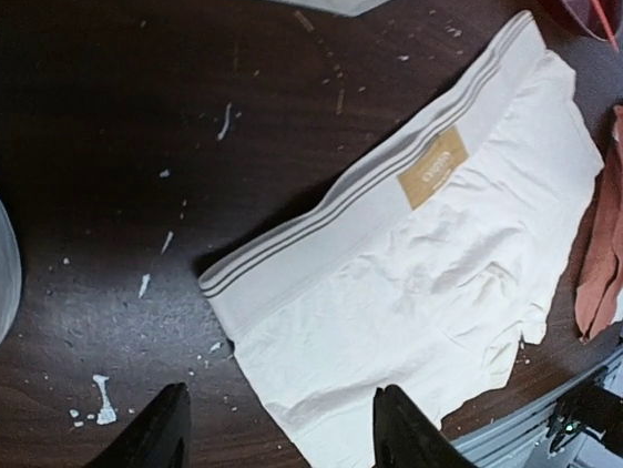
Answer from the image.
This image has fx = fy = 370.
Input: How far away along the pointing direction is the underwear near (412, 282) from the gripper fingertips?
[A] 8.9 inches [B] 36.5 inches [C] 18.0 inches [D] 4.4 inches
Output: [D] 4.4 inches
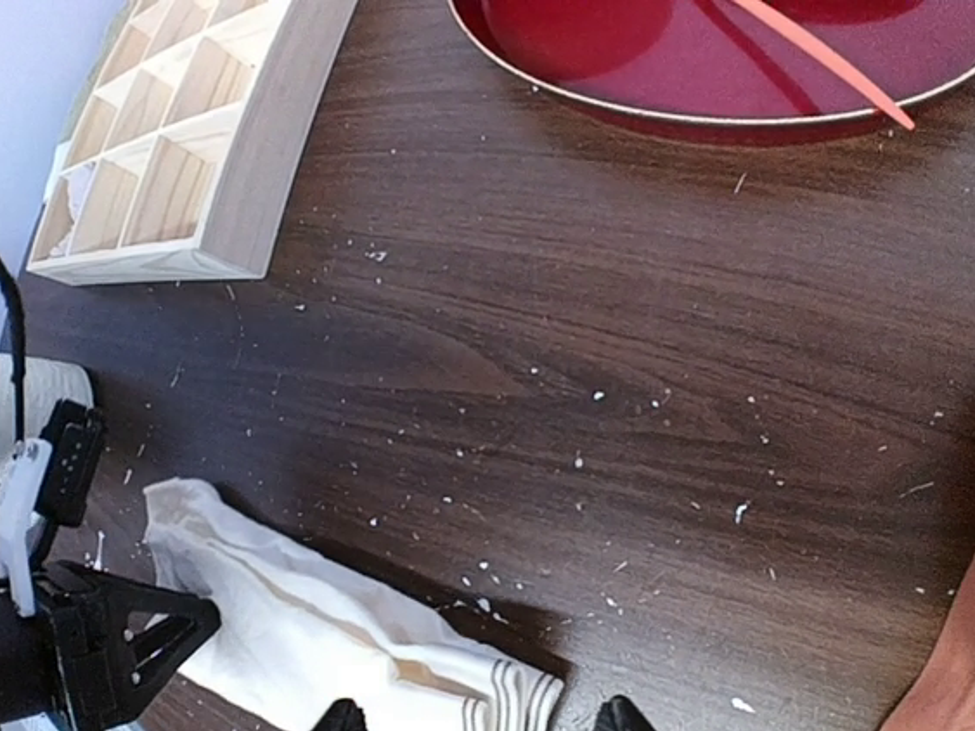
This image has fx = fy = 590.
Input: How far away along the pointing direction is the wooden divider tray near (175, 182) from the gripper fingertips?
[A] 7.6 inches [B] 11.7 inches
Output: [B] 11.7 inches
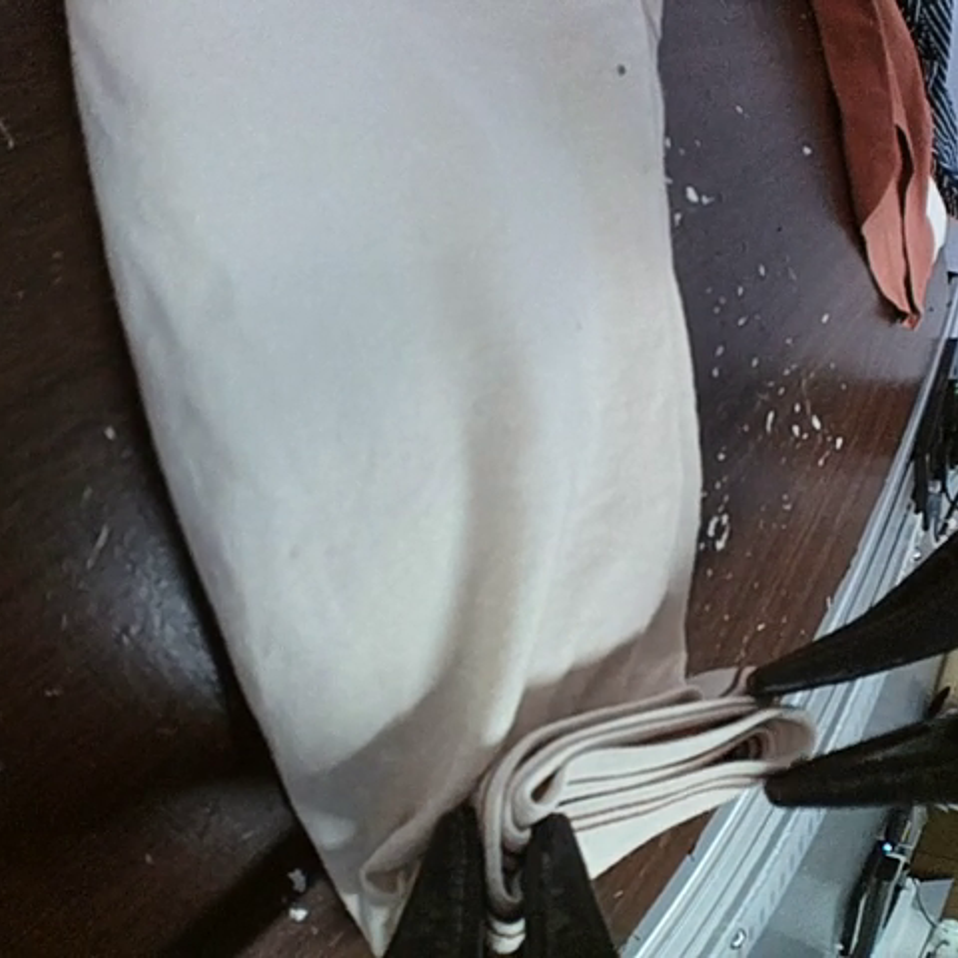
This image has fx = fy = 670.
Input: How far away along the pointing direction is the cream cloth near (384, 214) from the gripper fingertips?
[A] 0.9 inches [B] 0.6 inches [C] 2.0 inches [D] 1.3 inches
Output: [D] 1.3 inches
